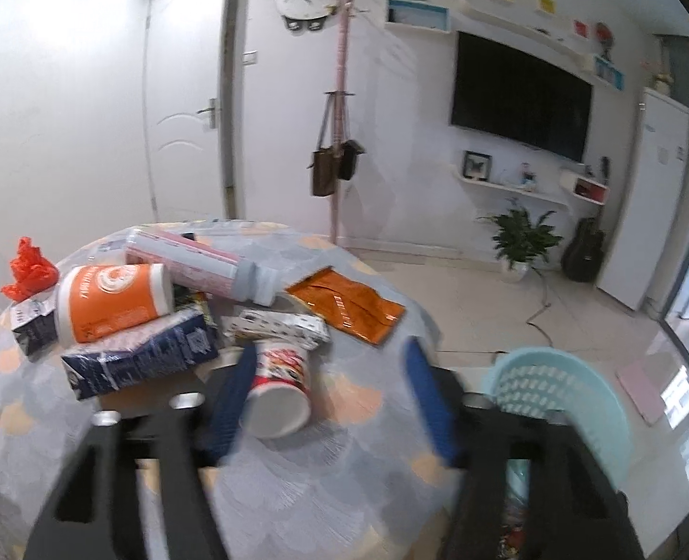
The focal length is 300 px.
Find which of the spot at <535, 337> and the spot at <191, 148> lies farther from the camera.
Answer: The spot at <191, 148>
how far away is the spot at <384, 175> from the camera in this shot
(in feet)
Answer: 5.7 ft
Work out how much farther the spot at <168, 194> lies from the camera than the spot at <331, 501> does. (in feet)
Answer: 5.6 ft
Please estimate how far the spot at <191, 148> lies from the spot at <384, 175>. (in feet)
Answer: 4.2 ft
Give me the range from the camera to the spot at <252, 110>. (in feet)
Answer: 5.1 ft
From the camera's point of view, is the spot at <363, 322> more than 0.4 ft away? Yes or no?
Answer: Yes
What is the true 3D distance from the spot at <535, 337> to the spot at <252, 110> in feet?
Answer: 6.9 ft
